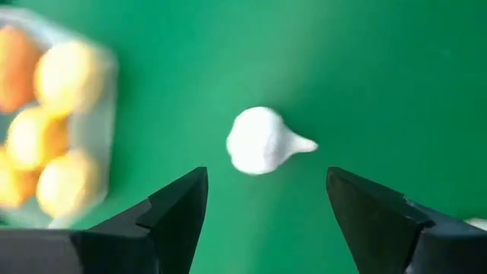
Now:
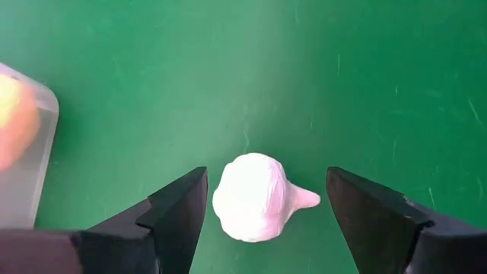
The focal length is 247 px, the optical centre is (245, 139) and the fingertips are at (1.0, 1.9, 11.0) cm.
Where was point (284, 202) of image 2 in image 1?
[278, 148]
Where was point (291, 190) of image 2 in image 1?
[288, 138]
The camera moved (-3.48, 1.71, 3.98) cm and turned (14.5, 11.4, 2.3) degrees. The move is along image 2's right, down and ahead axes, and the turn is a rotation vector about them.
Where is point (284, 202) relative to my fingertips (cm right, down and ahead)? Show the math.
Match in image 1: (278, 148)
Lens distortion: small
With the camera's turn undone = (278, 148) rotated by (-14.5, -11.4, -2.3) degrees = (230, 212)
Parallax in x = 230 - 284 = -54 px
Pixels from centre = 230 - 245 = -15 px
Depth = (focal length * move right - pixels from centre * move ahead) / parallax = (247 * (-3.48) - (-15) * 3.98) / (-54) = (-859.56 - (-59.7)) / (-54) = -799.86 / (-54) = 14.8 cm
Right of the camera = (x - centre x) * depth / focal length = (284 - 245) * 14.8 / 247 = 2.3 cm
Down from the camera = (y - centre y) * depth / focal length = (202 - 139) * 14.8 / 247 = 3.8 cm
From the fingertips = (right, down, depth) - fingertips = (2.3, 3.8, 14.8) - (1.0, 1.9, 11.0) = (1.3, 1.9, 3.8) cm
Is that point where the fingertips would close? no
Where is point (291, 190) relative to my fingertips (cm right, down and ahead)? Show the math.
Match in image 1: (288, 138)
Lens distortion: small
With the camera's turn undone = (288, 138) rotated by (-14.5, -11.4, -2.3) degrees = (240, 201)
Parallax in x = 240 - 291 = -51 px
Pixels from centre = 240 - 245 = -5 px
Depth = (focal length * move right - pixels from centre * move ahead) / parallax = (247 * (-3.48) - (-5) * 3.98) / (-51) = (-859.56 - (-19.9)) / (-51) = -839.66 / (-51) = 16.5 cm
Right of the camera = (x - centre x) * depth / focal length = (291 - 245) * 16.5 / 247 = 3.1 cm
Down from the camera = (y - centre y) * depth / focal length = (190 - 139) * 16.5 / 247 = 3.4 cm
From the fingertips = (right, down, depth) - fingertips = (3.1, 3.4, 16.5) - (1.0, 1.9, 11.0) = (2.1, 1.5, 5.5) cm
Is that point where the fingertips would close? no
